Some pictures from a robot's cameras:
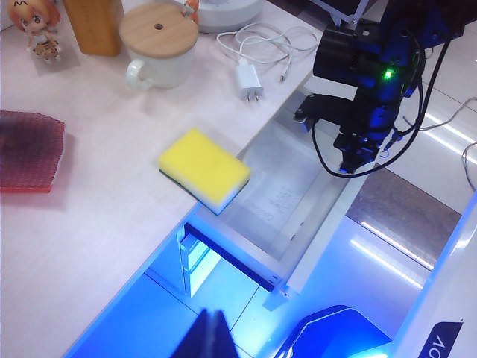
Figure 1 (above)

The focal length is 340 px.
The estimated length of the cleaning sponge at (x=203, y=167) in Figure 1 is 4.2 inches.
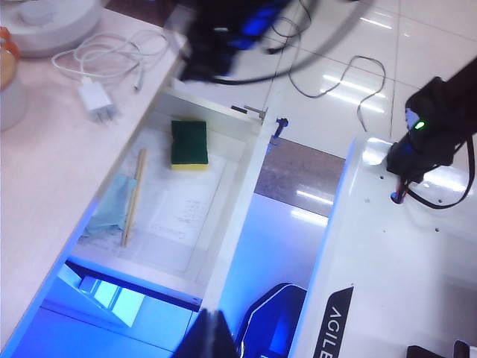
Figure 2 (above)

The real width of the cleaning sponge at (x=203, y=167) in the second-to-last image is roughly 2.8 inches.
